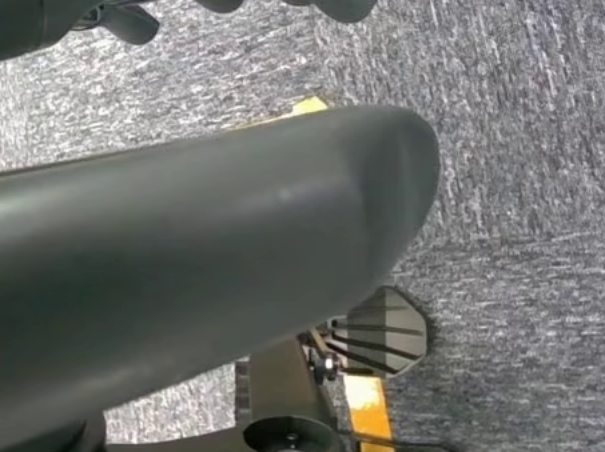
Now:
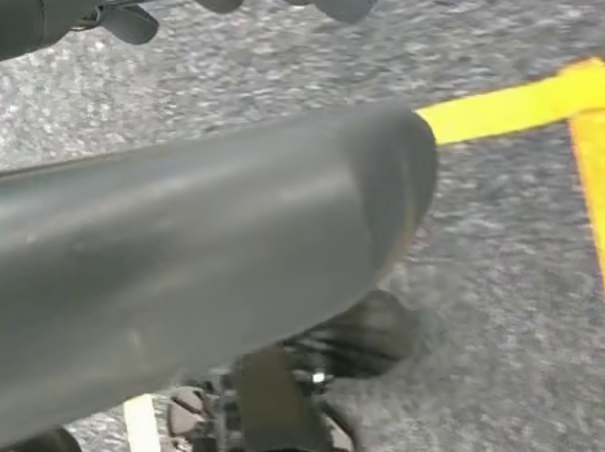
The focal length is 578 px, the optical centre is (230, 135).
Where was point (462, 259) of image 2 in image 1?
[529, 259]
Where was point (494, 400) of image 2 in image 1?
[573, 413]
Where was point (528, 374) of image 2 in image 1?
out of view
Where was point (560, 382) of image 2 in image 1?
out of view
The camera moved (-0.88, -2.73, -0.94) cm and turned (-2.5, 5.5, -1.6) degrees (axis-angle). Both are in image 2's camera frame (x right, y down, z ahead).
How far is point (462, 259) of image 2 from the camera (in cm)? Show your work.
Match in image 1: (529, 259)
Lens distortion: small
Corrected for the turn = (529, 259) rotated by (2.5, -5.5, 1.6) degrees = (457, 235)
Disparity in y = 235 - 259 = -24 px
Pixels from centre = 235 - 135 = 100 px
Depth = (focal length · move down - pixels from centre · move ahead) / disparity = (578 · (-2.73) - 100 · (-0.94)) / (-24) = (-1577.94 - (-94)) / (-24) = -1483.94 / (-24) = 61.8 cm
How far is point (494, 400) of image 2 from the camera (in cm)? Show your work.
Match in image 1: (573, 413)
Lens distortion: small
Corrected for the turn = (573, 413) rotated by (2.5, -5.5, 1.6) degrees = (489, 378)
Disparity in y = 378 - 400 = -22 px
Pixels from centre = 378 - 135 = 243 px
Depth = (focal length · move down - pixels from centre · move ahead) / disparity = (578 · (-2.73) - 243 · (-0.94)) / (-22) = (-1577.94 - (-228.42)) / (-22) = -1349.52 / (-22) = 61.3 cm
